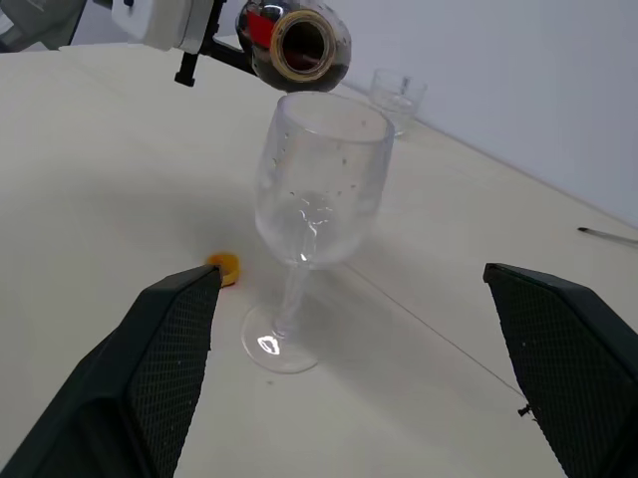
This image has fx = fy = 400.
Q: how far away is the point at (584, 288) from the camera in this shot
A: 0.076 m.
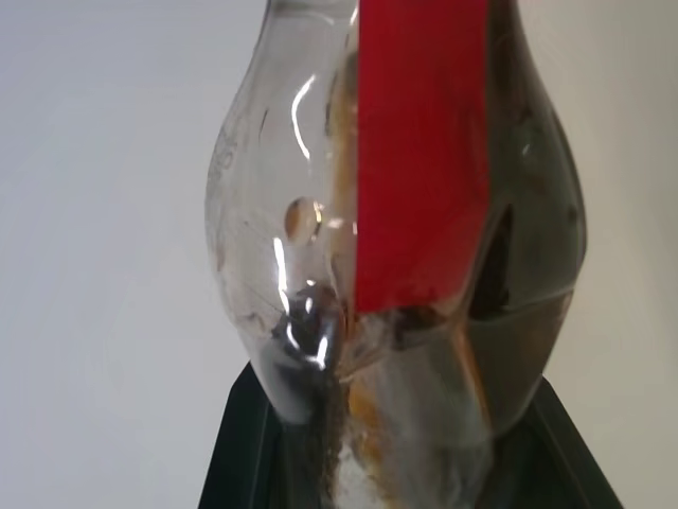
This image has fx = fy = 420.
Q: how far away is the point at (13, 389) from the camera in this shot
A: 0.284 m.
